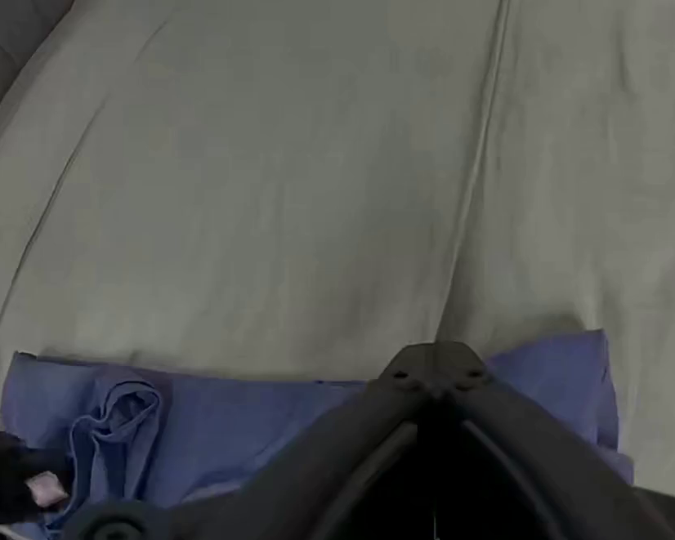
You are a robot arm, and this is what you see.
Query: What's the depth of pixel (255, 426) in this frame in m? Digits only.
Result: 0.26
Query: How far is it from pixel (538, 84) over to pixel (255, 426) in m? Digits only.
Result: 0.28
Query: How far from pixel (489, 20) is pixel (198, 189) in m? Digits only.
Result: 0.28
Query: Give me the range from the camera to pixel (489, 329). I need it in m. Digits only.
Result: 0.23
Query: Along the viewing direction, how far away is pixel (330, 303) in m? Digits only.
Result: 0.28
Query: how far between pixel (277, 225) and pixel (489, 329)
I need it in m. Digits only.
Result: 0.16
Query: Can you see whether pixel (538, 84) or pixel (489, 20) is farther from the camera?
Result: pixel (489, 20)
